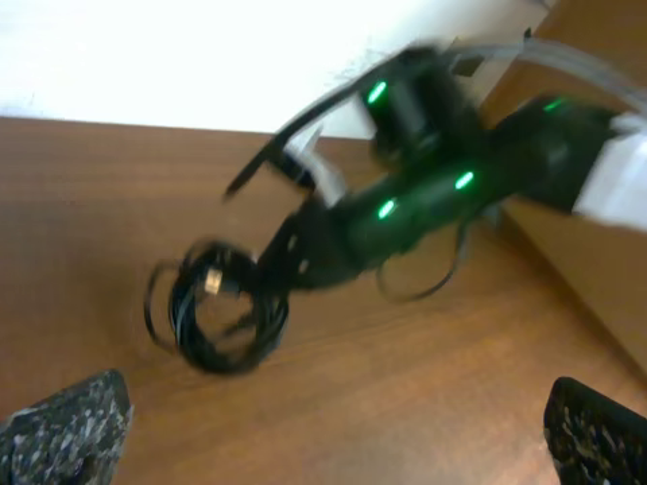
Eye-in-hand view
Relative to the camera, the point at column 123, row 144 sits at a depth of 62.7 cm.
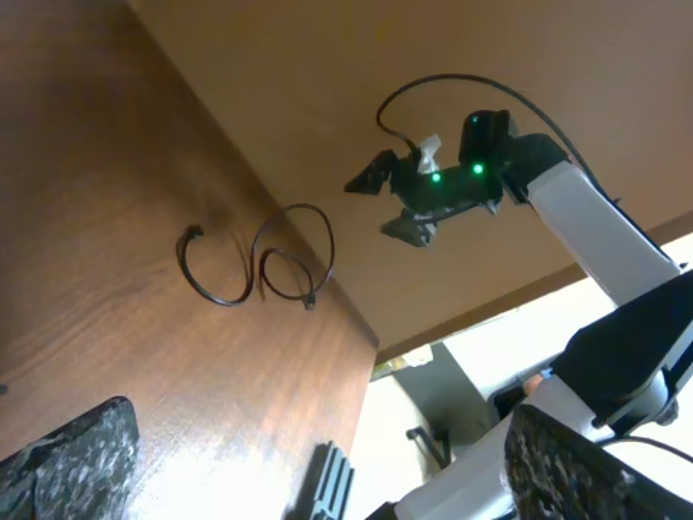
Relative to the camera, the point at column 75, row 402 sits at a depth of 40.4 cm.
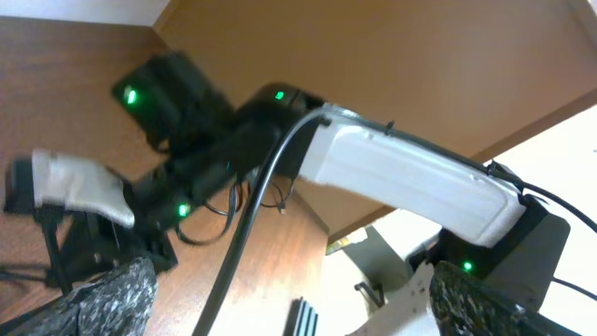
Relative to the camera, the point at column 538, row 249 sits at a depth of 23.8 cm.
